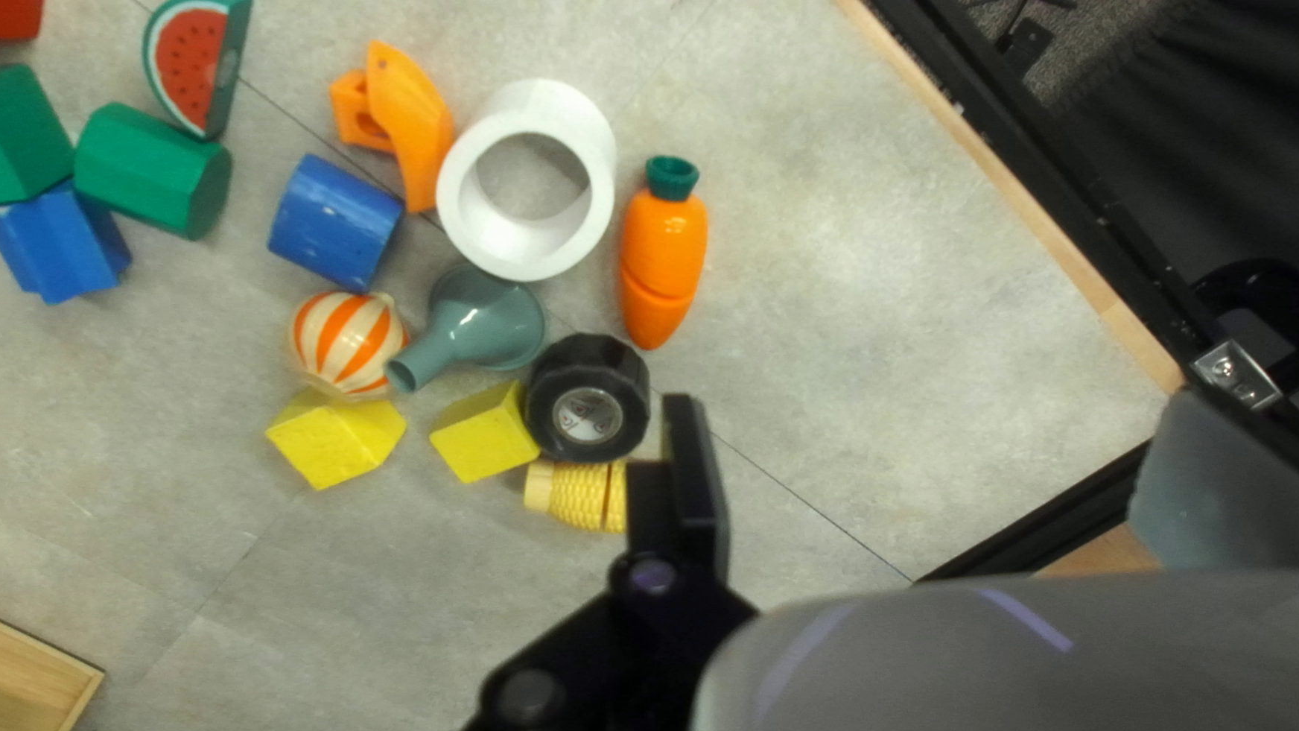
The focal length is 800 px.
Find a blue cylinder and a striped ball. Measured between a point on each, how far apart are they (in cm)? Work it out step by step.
Blue cylinder: at (339, 216), depth ≈ 30.7 cm
Striped ball: at (349, 334), depth ≈ 32.0 cm
Difference in the image plane ≈ 4.4 cm
Depth difference = 32.0 - 30.7 = 1.3 cm
Distance = √(difference in the image plane² + depth difference²) = √(4.4² + 1.3²) = 4.6 cm
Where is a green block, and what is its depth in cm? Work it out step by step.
Location: (156, 174)
Edge pixels: (132, 217), (170, 127)
Size in the image = √((170 - 132)² + (217 - 127)²) = 98 px
Actual size ≈ 3.6 cm
Distance from the camera = focal length × actual size / size in the image = 800 × 3.6 / 98 = 29.4 cm
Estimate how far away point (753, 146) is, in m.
0.316
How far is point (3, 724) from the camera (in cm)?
46.0
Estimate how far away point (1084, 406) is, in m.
0.385
